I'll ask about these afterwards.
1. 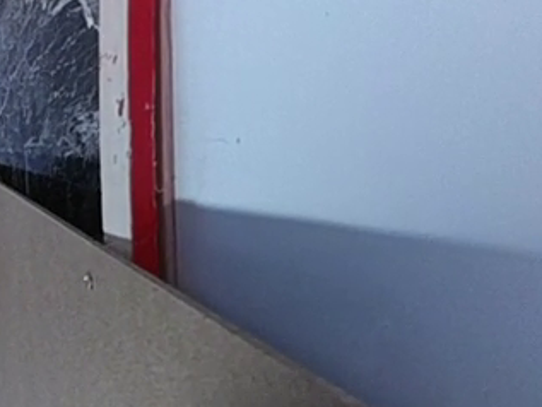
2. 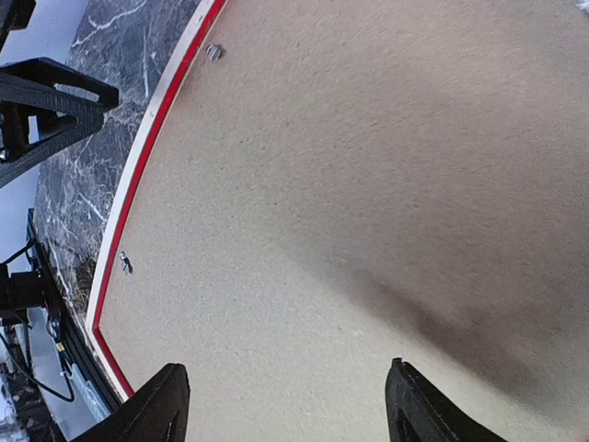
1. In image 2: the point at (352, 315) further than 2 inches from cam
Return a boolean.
True
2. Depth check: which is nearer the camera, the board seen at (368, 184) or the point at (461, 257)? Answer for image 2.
The point at (461, 257).
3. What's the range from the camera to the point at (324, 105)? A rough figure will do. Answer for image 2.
5 inches.
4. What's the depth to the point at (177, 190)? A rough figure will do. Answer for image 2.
8 inches.
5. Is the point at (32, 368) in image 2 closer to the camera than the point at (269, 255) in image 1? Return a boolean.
False
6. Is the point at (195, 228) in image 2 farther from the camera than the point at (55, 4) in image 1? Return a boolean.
False
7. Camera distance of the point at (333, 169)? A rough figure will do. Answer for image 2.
5 inches.
